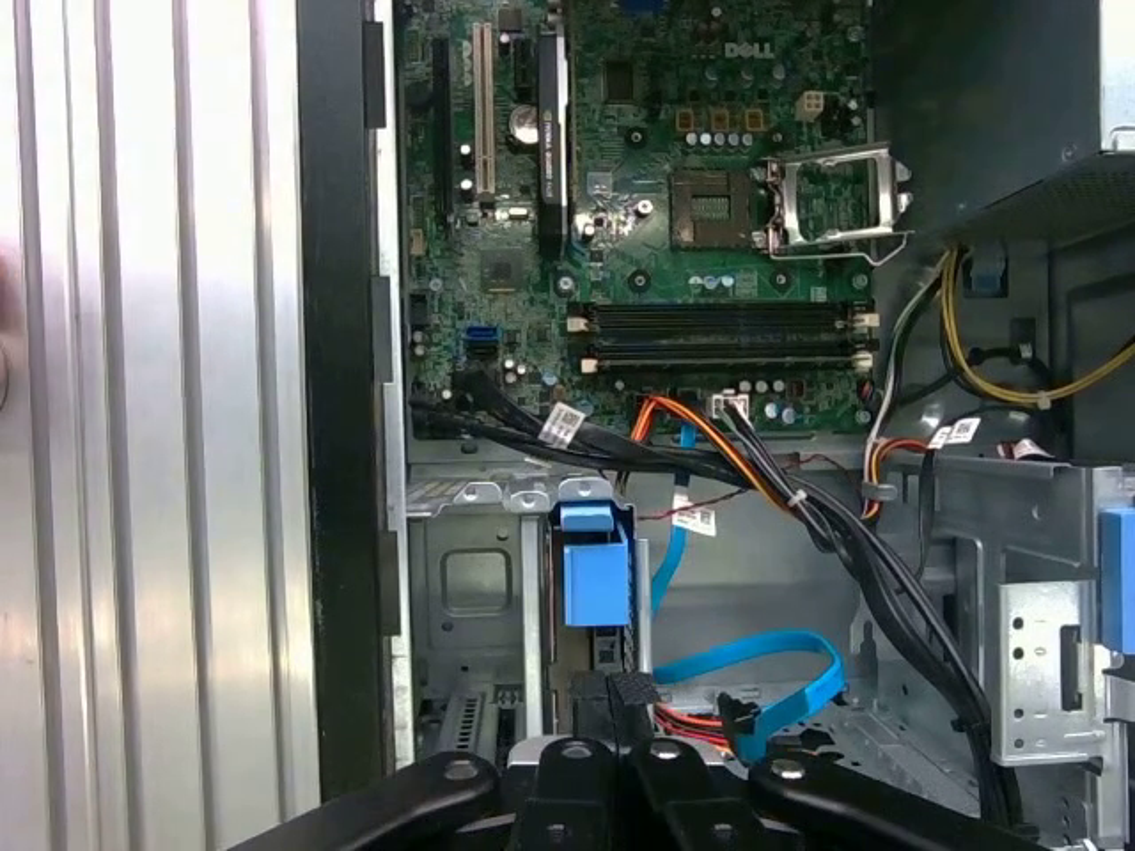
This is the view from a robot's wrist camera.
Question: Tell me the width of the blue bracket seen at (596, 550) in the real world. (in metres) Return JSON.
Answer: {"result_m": 0.021}

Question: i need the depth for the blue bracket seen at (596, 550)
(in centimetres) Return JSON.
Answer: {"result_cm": 22.5}

